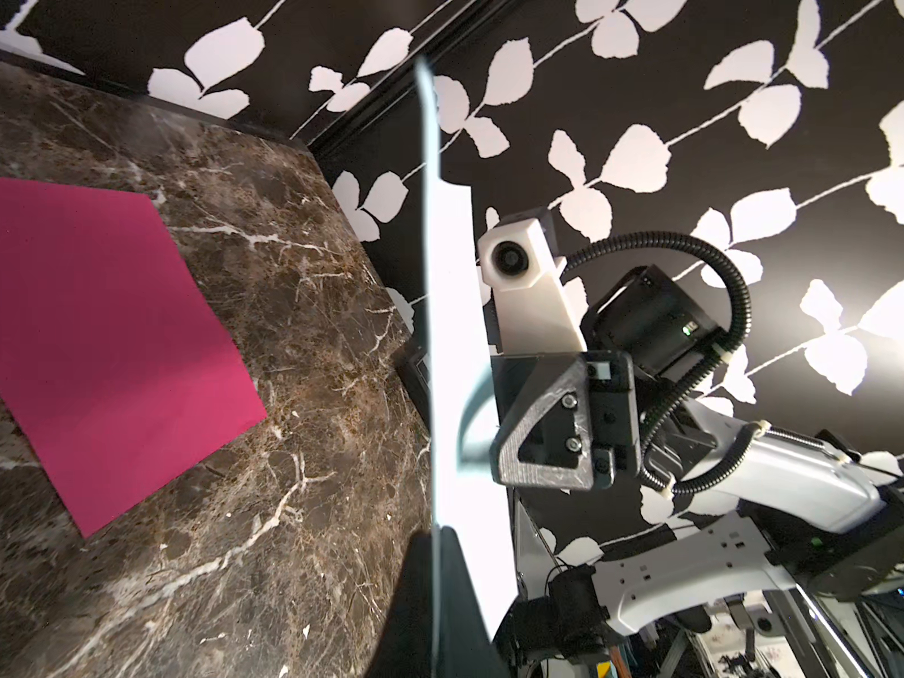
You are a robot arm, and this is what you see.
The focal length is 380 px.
Looking at the gripper, is the magenta sheet near (102,342) off to its left or its right? -> left
How much further along its pointing direction must the tool tip go to reach the level of the magenta sheet near (102,342)? [centimeters] -> 15.8
